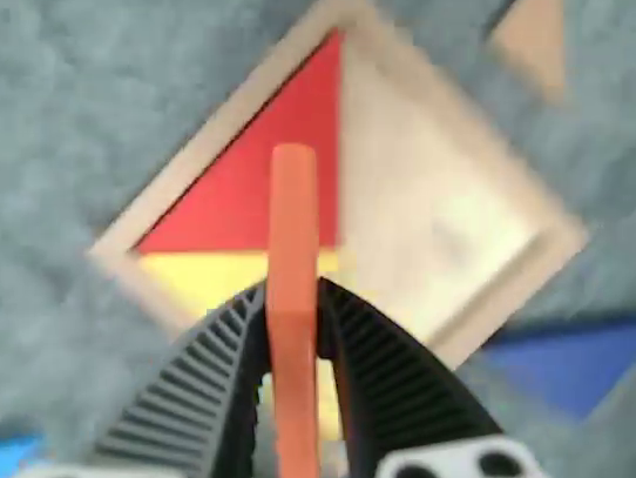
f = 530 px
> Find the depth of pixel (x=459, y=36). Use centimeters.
It's 15.9 cm away.
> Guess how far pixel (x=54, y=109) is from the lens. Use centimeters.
Roughly 16.8 cm.
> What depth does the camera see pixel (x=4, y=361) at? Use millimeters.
192 mm, roughly.
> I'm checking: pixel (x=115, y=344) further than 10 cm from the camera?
yes
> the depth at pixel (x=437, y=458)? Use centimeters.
The camera is 7.4 cm from pixel (x=437, y=458).
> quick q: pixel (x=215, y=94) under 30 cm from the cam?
yes
